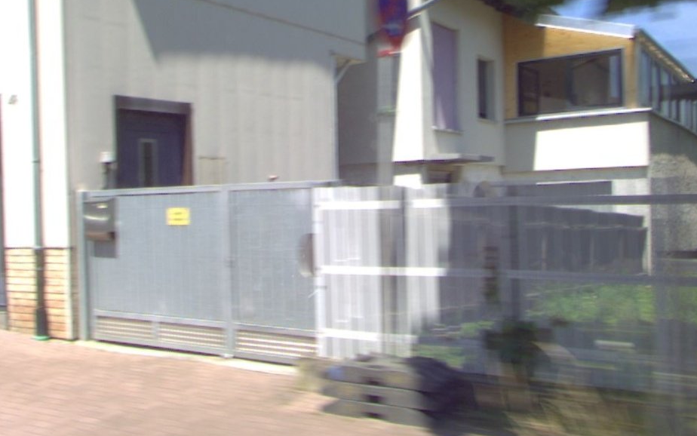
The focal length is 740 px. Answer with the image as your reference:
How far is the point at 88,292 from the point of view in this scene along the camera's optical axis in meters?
7.68

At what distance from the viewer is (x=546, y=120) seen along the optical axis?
50.9 feet

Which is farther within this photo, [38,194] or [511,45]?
[511,45]

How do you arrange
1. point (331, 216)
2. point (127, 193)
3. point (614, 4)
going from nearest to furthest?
point (614, 4)
point (331, 216)
point (127, 193)

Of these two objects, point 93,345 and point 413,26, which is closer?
point 413,26

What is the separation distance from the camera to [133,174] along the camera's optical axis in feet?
27.5

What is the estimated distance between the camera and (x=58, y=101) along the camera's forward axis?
7.56m

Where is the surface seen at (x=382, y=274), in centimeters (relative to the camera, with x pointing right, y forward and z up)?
(22, 519, -38)

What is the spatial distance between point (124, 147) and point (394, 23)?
4.40 metres

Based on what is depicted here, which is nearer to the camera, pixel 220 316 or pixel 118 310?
pixel 220 316

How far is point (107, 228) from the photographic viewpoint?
735 centimetres

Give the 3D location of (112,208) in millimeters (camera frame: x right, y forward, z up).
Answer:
(-2414, 7443, 90)

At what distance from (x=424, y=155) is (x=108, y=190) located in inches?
248

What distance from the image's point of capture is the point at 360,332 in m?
5.73

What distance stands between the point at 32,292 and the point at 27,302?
0.49 ft

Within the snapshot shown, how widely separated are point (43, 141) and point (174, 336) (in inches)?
98.0

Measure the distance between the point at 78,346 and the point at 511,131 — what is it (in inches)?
436

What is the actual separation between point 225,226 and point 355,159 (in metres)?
7.14

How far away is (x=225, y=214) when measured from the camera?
21.7 ft

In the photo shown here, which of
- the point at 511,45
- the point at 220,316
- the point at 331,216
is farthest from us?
the point at 511,45

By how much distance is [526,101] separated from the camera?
15.8 metres

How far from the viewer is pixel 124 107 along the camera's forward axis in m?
8.09

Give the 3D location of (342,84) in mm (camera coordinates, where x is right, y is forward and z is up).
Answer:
(-141, 13649, 2379)
